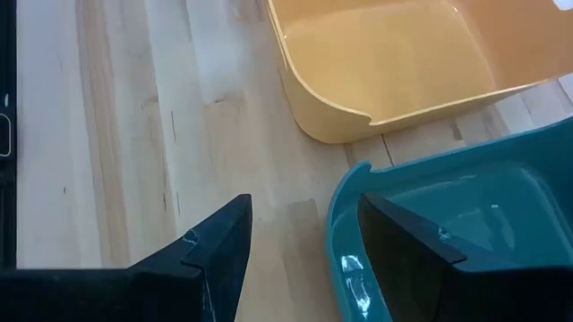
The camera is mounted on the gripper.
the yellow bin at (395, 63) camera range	327 mm.
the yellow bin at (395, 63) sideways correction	Right: 114 mm.
